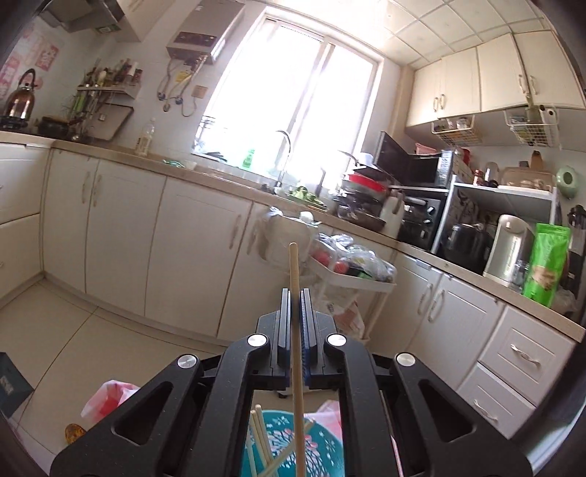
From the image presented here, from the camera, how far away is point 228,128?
1.321 m

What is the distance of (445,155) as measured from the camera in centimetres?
107.4

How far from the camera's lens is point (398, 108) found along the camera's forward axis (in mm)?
1407

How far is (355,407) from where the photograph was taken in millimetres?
44

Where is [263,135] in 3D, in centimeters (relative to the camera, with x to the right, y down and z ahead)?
(-18.9, -69.0, 139.2)

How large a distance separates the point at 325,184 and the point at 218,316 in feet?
3.580

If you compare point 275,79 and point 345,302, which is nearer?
point 345,302

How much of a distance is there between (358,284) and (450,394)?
738 millimetres

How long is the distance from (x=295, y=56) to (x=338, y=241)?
4.995 ft

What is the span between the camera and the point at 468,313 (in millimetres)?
590

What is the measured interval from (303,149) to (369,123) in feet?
1.819

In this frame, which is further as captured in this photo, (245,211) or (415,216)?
(415,216)

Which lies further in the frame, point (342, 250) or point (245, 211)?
point (245, 211)

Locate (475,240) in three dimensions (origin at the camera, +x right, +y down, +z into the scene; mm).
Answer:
(870, 11, 802)

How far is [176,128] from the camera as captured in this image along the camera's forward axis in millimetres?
1157

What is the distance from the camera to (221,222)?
33.90 inches

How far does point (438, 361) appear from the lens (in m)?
0.631

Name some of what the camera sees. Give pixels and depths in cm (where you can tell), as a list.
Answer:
- wooden chopstick (295, 330)
- kitchen cabinets (121, 235): 76.2 cm
